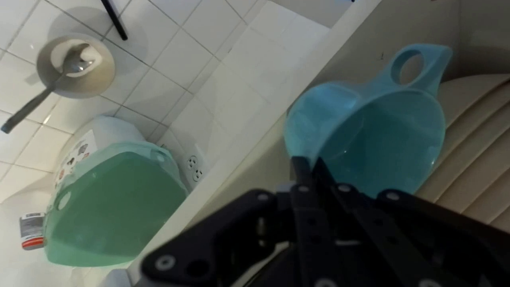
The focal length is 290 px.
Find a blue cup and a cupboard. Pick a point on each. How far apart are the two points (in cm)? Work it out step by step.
Blue cup: at (374, 135), depth ≈ 21.9 cm
Cupboard: at (358, 44), depth ≈ 21.6 cm
Offset across the image ≈ 6.9 cm
Depth offset = 21.9 − 21.6 = 0.3 cm
Total distance = √(offset across the image² + depth offset²) = √(6.9² + 0.3²) = 6.9 cm
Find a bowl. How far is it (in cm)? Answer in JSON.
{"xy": [102, 78], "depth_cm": 57.9}
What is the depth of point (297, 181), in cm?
13.7
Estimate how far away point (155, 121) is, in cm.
76.7
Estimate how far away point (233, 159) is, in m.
0.23
